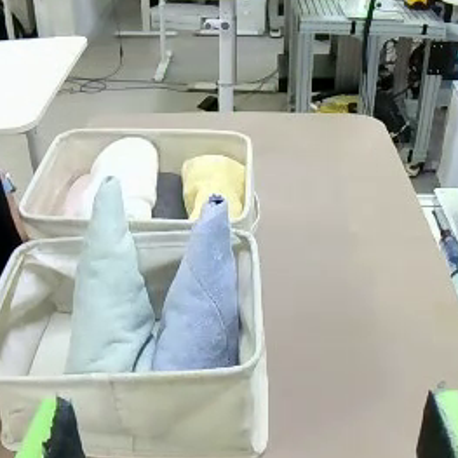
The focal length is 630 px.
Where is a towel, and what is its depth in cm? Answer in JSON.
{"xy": [115, 317], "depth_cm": 61.8}
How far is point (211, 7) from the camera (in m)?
4.242
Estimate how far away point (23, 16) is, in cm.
398.4
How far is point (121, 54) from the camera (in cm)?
411.3
